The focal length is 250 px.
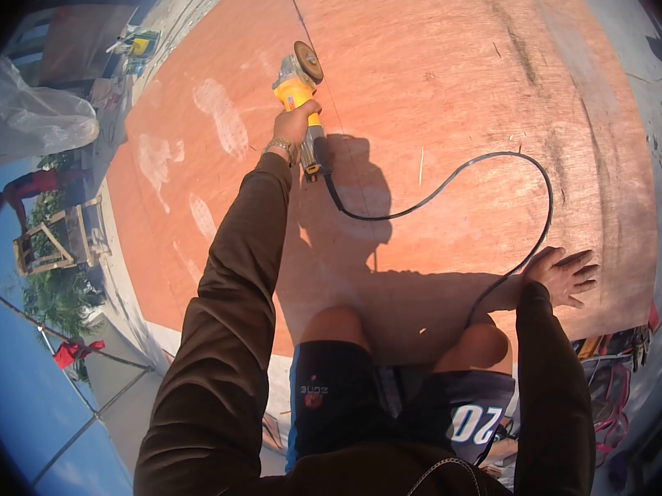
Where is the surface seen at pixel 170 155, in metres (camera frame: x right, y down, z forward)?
(-0.606, -0.344, 0.771)

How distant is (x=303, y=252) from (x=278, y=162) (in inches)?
10.44

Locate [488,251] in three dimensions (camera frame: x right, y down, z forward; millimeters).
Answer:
(301, 7, 418)

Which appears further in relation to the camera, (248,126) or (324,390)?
(248,126)

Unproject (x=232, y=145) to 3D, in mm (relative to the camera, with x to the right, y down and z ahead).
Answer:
(-266, -272, 603)

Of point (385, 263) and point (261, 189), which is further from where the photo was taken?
point (385, 263)

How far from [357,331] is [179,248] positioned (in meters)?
0.829

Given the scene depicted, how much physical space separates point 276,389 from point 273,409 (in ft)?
0.595

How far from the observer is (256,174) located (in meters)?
0.352

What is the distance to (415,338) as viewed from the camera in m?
0.536

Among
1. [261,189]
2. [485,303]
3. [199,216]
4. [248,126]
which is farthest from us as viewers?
[199,216]

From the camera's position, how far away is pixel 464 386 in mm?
340

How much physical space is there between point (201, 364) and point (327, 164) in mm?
384

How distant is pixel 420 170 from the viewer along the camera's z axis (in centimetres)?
42.3

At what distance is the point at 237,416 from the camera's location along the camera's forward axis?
0.511 ft

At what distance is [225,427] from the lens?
0.149 metres

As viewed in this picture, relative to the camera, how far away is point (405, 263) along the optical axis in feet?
1.617

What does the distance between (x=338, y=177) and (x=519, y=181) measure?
13.92 inches

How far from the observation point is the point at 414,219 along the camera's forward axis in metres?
0.458

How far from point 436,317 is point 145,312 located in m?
1.964

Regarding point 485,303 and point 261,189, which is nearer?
point 261,189

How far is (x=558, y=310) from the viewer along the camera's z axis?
371 mm

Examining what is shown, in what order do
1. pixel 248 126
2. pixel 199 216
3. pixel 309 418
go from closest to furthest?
1. pixel 309 418
2. pixel 248 126
3. pixel 199 216
